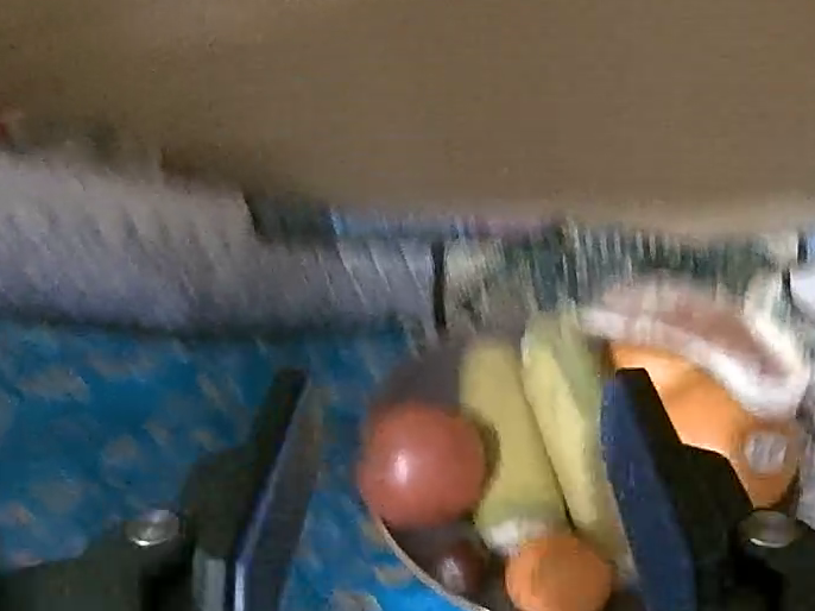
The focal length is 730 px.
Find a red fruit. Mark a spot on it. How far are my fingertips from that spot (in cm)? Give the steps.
Where the fingertips would meet: pixel (462, 393), depth: about 13.1 cm
Red fruit: pixel (419, 473), depth: about 24.4 cm
Forward = object depth - fingertip depth = 24.4 - 13.1 = 11.3 cm
Right of the fingertips: about -1.5 cm
Down from the fingertips: about 6.0 cm
Straight-line distance = sqrt(forward^2 + right^2 + down^2) = sqrt(11.3^2 + (-1.5)^2 + 6.0^2) = 12.9 cm
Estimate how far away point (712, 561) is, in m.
0.072
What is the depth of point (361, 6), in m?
0.361
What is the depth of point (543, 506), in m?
0.239
